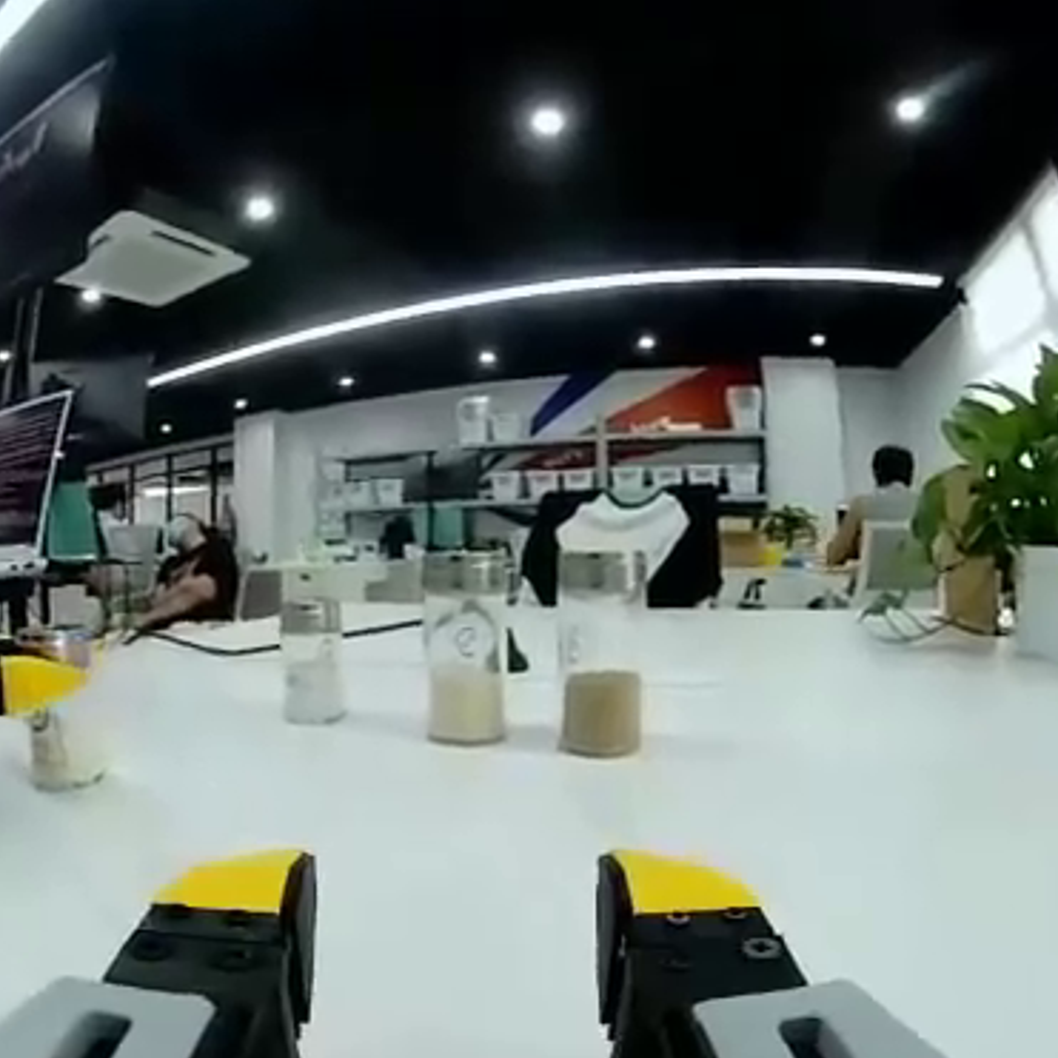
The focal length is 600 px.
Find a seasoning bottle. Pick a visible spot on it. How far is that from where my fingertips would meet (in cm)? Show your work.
Where the fingertips would meet: pixel (506, 831), depth ≈ 12.8 cm
Seasoning bottle: pixel (466, 586), depth ≈ 36.7 cm
Forward = object depth - fingertip depth = 36.7 - 12.8 = 23.9 cm
Right of the fingertips ≈ -0.5 cm
Down from the fingertips ≈ -5.6 cm
Straight-line distance = √(forward² + right² + down²) = √(23.9² + (-0.5)² + (-5.6)²) = 24.6 cm
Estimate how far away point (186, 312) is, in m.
3.873
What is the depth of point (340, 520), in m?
5.617
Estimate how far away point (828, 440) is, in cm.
421.9
